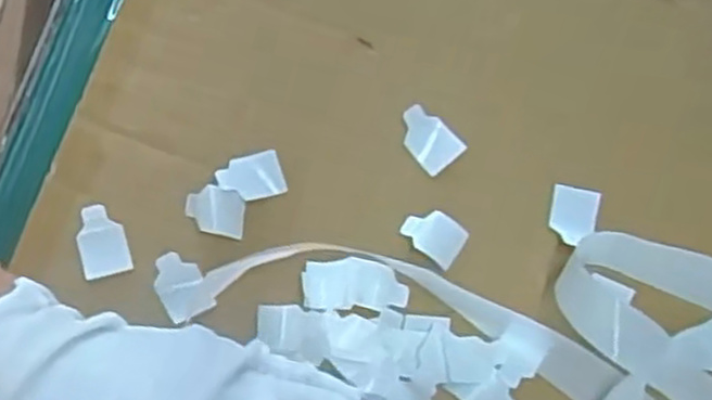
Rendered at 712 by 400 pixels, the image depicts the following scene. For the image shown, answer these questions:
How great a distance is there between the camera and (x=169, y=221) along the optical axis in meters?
0.328

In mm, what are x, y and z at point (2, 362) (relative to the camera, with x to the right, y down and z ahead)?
(-104, 48, 245)

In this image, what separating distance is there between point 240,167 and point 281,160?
0.059 ft

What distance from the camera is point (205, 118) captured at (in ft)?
1.127

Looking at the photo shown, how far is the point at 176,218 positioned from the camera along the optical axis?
32.8 centimetres

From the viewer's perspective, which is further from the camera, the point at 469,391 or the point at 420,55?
the point at 420,55

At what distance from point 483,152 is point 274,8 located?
102 mm

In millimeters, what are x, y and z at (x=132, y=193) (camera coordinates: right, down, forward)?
(-86, -3, 329)

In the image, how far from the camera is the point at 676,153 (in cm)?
36.3

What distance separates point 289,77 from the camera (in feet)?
1.153

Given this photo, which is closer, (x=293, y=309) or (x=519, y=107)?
(x=293, y=309)

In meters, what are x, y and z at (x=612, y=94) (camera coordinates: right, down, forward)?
(0.101, -0.041, 0.362)

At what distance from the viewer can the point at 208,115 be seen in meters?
0.344

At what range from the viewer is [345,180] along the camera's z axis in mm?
344

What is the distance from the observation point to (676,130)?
1.195 feet

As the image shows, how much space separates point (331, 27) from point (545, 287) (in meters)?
0.133

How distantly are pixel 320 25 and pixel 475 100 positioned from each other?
6.9cm

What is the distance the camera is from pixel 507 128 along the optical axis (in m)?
0.355

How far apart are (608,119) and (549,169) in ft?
0.103

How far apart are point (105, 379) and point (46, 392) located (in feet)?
0.056
